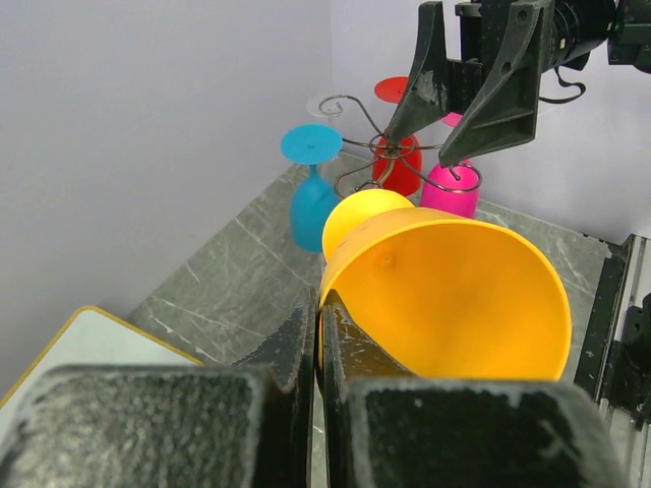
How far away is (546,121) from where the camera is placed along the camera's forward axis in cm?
74.4

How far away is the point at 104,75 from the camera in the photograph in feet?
1.723

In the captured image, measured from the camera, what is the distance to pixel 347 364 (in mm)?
76

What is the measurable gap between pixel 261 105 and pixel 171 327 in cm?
46.8

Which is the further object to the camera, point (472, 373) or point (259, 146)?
point (259, 146)

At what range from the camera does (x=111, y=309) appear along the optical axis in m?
0.693

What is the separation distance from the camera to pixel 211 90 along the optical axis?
0.688 m

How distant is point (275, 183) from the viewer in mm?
957

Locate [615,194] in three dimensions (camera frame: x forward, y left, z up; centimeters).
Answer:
(76.2, -56.4, 10.1)

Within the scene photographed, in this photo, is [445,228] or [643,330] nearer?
[445,228]

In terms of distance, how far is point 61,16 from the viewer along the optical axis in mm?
458

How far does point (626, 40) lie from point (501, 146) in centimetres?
13.5

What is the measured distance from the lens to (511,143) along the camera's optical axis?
0.319 meters

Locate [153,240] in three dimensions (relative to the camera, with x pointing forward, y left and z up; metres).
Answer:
(0.713, 0.308, 0.011)

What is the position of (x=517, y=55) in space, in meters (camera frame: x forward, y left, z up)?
(0.276, -0.135, 0.134)

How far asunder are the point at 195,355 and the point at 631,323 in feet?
2.389

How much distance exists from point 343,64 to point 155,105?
47.3cm

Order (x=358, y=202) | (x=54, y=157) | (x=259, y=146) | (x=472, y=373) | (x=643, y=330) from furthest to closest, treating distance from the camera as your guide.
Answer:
1. (x=259, y=146)
2. (x=643, y=330)
3. (x=54, y=157)
4. (x=358, y=202)
5. (x=472, y=373)

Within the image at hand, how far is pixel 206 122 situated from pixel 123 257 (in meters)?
0.277

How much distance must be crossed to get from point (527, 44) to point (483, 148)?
0.255ft

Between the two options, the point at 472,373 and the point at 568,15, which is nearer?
the point at 472,373

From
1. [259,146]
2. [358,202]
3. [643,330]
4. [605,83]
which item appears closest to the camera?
[358,202]

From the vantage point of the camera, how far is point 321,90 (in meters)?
0.947
